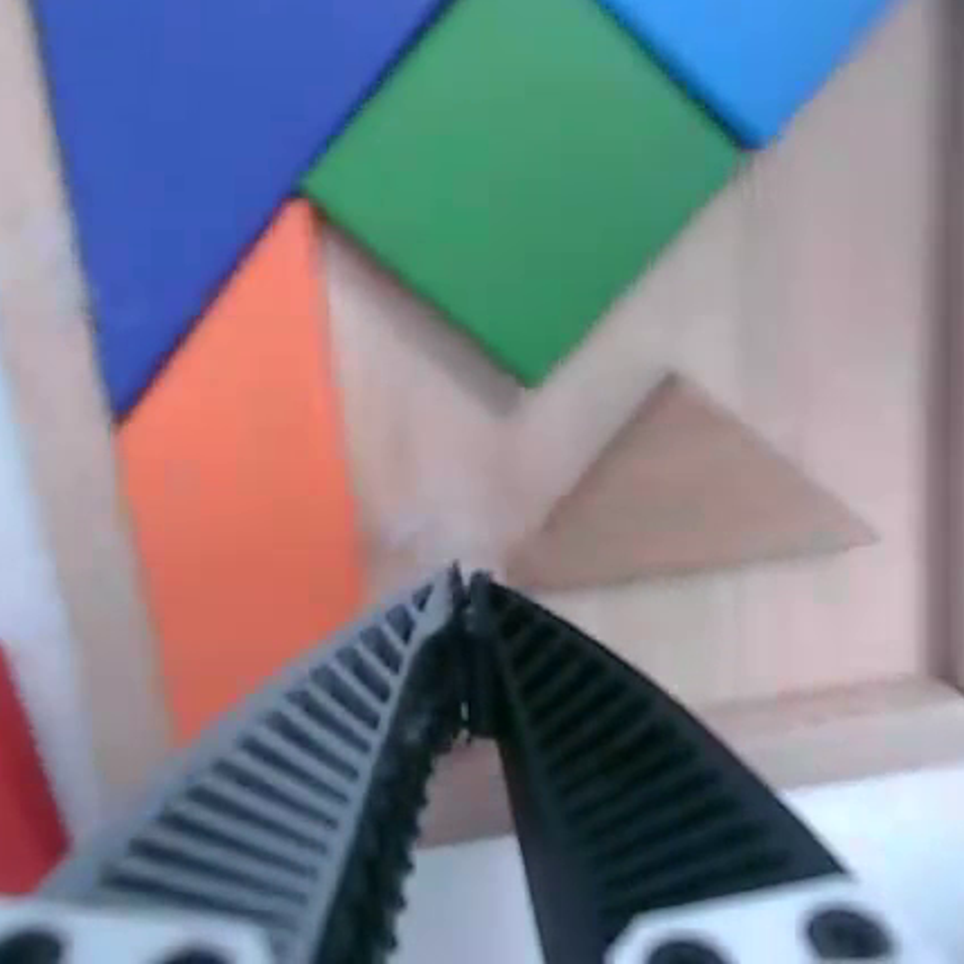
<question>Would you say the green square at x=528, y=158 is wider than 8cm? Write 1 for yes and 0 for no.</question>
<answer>0</answer>
